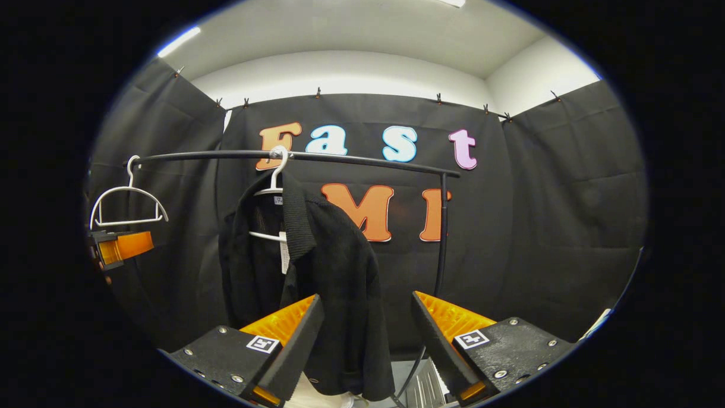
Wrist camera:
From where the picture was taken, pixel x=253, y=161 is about 104.9 centimeters away.
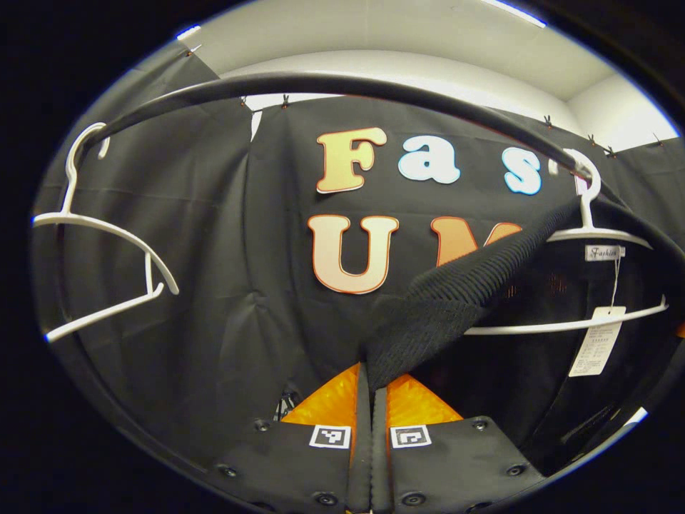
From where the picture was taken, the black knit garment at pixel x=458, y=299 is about 11.7 centimeters away.
